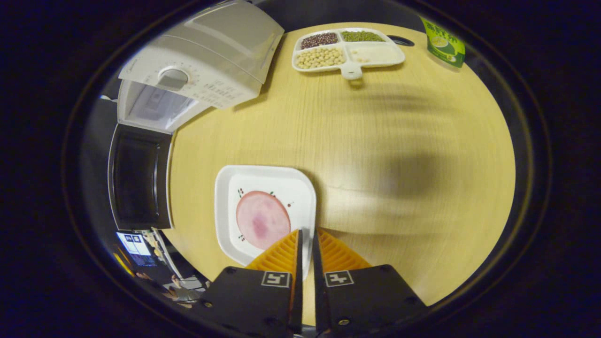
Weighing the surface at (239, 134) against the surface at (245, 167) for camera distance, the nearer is the surface at (245, 167).
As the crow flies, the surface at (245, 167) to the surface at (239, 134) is 7.8 cm.
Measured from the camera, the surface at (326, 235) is 12.7 cm away.
